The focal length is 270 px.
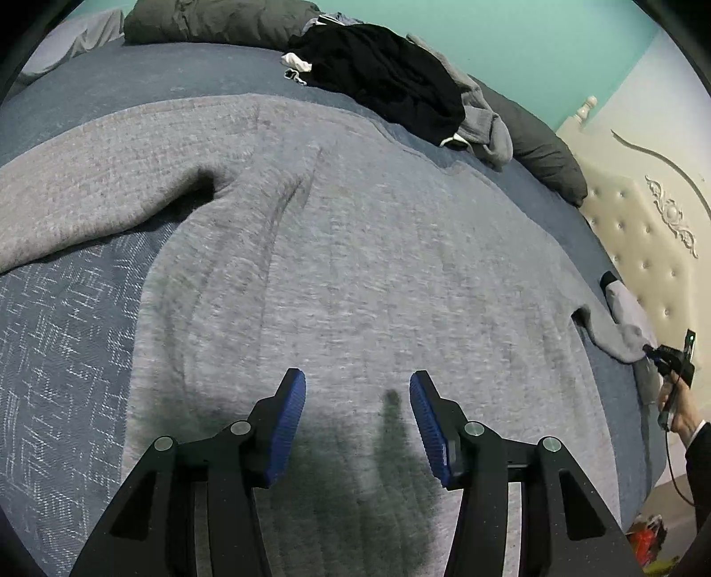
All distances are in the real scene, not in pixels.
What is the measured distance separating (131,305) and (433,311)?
182 mm

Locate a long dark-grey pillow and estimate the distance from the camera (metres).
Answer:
(547, 156), 0.705 metres

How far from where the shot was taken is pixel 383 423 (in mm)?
128

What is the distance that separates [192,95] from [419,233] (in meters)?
0.319

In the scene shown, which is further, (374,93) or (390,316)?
(374,93)

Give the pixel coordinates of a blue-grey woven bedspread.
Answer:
(67, 337)

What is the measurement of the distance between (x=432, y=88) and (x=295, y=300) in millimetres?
531

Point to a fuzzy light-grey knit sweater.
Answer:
(356,249)

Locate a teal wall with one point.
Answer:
(533, 45)

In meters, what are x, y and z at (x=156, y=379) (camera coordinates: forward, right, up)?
(0.087, -0.082, -0.033)

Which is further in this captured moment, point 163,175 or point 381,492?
point 163,175

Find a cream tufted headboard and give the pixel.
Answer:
(640,240)

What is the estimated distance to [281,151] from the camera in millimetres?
193

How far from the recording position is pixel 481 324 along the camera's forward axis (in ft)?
0.646

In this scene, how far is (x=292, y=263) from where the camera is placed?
155 millimetres

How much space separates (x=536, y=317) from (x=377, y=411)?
0.211 meters

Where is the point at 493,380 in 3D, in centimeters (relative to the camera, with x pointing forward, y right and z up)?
(17.3, 9.7, -5.8)

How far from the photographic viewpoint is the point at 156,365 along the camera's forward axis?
3.49 inches

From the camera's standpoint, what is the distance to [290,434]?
0.271 ft

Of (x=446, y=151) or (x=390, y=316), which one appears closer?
(x=390, y=316)

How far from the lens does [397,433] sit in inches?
5.04

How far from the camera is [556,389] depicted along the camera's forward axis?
209mm
